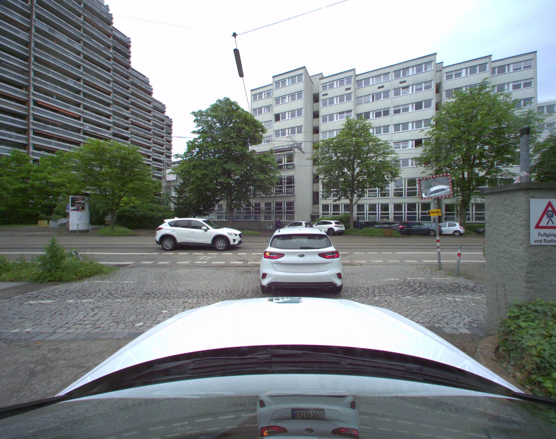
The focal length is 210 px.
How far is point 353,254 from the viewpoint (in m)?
9.70

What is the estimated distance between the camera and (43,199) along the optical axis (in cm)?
3404

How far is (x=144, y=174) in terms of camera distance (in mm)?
23699

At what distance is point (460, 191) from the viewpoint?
89.8ft

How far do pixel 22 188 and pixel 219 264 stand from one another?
44332mm

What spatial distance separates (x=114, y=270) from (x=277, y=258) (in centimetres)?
617

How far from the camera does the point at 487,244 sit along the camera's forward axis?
280 centimetres

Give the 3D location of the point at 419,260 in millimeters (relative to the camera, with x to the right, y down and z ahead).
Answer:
(5663, 1715, 8559)

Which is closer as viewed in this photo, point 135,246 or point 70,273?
point 70,273

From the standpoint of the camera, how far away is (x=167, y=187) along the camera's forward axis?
38.2 metres

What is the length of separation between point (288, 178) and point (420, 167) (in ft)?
64.5

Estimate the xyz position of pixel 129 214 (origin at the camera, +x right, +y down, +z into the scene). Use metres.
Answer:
(-19.74, -0.45, 26.85)

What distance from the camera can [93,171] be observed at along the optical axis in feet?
70.8

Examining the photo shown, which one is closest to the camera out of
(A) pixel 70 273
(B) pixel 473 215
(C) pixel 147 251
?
(A) pixel 70 273

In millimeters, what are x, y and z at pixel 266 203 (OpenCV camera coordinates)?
(-2410, -2332, 32963)

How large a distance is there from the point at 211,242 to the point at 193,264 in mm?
2791

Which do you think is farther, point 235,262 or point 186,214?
point 186,214

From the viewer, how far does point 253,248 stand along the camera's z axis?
38.1 ft

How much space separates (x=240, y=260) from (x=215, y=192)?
1886 cm

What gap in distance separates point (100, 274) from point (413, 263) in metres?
10.8

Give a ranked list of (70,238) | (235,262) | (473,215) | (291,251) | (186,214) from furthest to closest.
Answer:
(473,215), (186,214), (70,238), (235,262), (291,251)

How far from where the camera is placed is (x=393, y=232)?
20.7 metres
